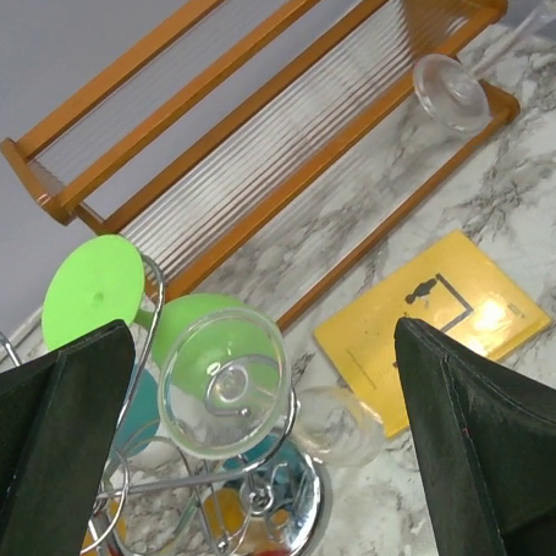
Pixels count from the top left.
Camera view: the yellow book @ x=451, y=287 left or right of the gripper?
Right, judging by the image.

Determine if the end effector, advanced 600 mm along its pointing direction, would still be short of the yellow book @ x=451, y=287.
No

